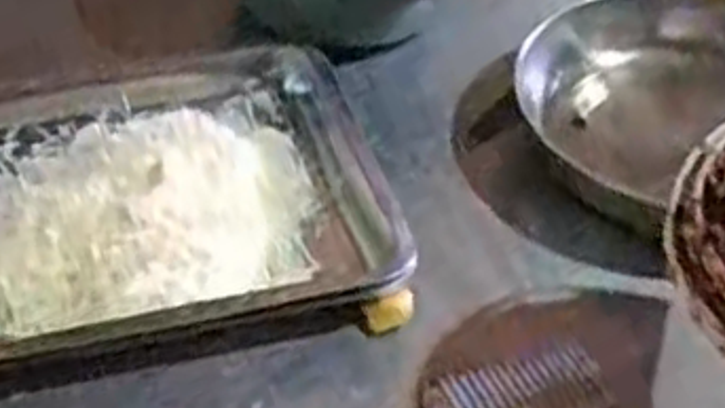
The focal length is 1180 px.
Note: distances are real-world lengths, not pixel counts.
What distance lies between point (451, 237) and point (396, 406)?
0.486 ft

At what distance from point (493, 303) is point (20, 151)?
370 millimetres

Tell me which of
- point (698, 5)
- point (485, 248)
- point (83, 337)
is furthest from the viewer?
point (698, 5)

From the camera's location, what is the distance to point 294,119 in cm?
90.6

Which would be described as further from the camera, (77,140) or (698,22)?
(698,22)

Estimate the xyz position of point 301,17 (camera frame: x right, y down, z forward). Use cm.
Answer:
(-5.0, -15.1, 95.6)

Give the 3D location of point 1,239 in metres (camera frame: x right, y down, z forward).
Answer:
(-0.239, 0.024, 0.761)

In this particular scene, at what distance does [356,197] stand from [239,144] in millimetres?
91

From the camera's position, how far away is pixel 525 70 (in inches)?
36.57

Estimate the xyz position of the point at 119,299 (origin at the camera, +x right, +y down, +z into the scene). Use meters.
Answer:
(-0.154, 0.061, 0.742)

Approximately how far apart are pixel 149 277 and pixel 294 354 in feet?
0.344

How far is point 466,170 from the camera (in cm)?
91.2

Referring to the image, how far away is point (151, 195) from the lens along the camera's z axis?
0.789m

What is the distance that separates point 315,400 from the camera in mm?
735

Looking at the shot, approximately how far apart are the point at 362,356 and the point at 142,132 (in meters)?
0.239

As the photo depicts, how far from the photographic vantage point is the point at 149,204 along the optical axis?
786 millimetres

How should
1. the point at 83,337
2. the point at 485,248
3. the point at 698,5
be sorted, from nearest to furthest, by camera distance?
1. the point at 83,337
2. the point at 485,248
3. the point at 698,5

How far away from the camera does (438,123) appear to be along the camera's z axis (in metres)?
0.920

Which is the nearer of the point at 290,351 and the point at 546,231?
the point at 290,351

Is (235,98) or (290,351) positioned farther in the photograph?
(235,98)

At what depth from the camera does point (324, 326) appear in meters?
0.775

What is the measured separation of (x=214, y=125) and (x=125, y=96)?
78mm

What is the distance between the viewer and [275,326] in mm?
758
